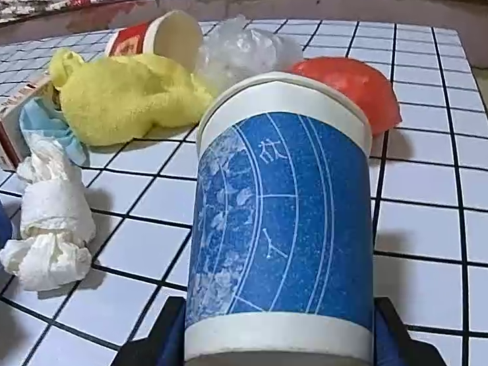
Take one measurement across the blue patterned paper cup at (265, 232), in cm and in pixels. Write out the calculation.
True size ≈ 5.0 cm
Endpoints: (192, 232), (370, 232)
Apparent size = 370 - 192 = 178 px
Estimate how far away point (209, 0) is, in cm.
54.6
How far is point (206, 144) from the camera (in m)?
0.130
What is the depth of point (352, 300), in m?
0.096
